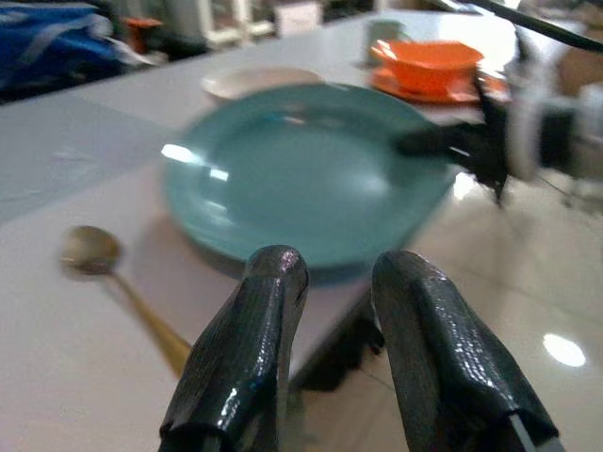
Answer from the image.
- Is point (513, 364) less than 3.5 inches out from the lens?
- Yes.
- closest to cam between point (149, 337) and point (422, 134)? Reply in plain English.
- Looking at point (149, 337) and point (422, 134), what sits nearer the lens is point (149, 337).
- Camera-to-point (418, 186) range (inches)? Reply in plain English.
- Seen from the camera, point (418, 186) lies at a depth of 11.8 inches.
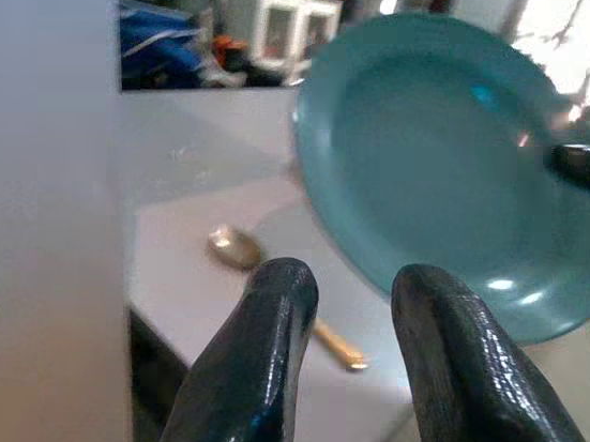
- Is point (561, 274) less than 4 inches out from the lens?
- No.
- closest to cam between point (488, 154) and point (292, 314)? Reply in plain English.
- Looking at point (488, 154) and point (292, 314), what sits nearer the lens is point (292, 314).
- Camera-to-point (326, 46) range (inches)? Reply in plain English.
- Seen from the camera, point (326, 46) lies at a depth of 9.1 inches.
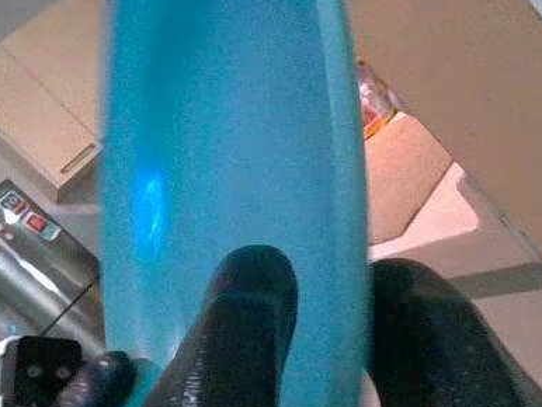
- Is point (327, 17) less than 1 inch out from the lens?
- No.
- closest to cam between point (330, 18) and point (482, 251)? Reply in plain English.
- Looking at point (330, 18) and point (482, 251), what sits nearer the lens is point (330, 18).
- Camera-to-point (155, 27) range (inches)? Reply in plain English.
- Seen from the camera, point (155, 27) lies at a depth of 8.2 inches.
